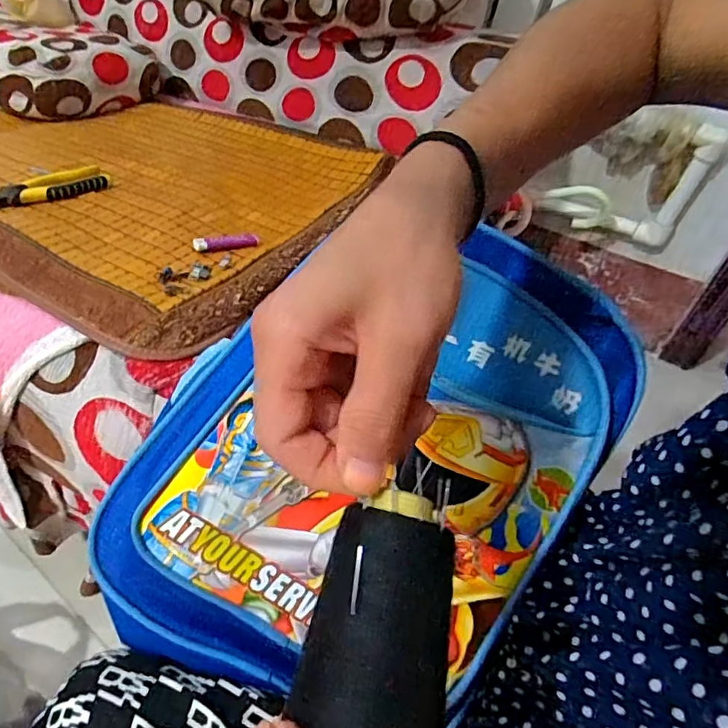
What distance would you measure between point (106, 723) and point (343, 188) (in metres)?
0.706

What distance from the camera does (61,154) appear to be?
743 millimetres

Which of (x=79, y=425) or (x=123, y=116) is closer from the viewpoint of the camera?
(x=79, y=425)

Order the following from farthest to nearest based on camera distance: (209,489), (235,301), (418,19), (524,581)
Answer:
(418,19) → (235,301) → (524,581) → (209,489)

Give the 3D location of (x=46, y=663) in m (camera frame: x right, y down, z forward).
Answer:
(-0.386, 0.357, 0.607)

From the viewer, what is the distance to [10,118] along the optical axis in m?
0.868

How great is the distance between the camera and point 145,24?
1.103 metres

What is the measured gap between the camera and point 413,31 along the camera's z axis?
0.875 meters

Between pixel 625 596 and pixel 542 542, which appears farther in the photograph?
pixel 542 542

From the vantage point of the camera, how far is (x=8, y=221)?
0.563 m

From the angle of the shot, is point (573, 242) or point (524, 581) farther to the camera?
point (573, 242)

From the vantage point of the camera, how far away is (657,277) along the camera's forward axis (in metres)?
1.325

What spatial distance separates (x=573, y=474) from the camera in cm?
38.6

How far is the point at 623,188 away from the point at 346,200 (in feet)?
2.397

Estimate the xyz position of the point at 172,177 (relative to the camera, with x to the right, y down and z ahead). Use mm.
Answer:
(-291, -282, 735)

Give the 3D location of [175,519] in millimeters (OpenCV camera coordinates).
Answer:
(-124, 99, 332)

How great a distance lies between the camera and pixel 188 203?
0.676 meters

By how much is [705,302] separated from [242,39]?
3.833 ft

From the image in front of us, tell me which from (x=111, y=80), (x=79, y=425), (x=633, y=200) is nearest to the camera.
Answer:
(x=79, y=425)

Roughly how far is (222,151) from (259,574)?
2.435ft

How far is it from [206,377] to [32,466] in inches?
12.04

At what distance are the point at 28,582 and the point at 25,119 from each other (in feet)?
2.666

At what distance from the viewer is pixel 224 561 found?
34.5cm
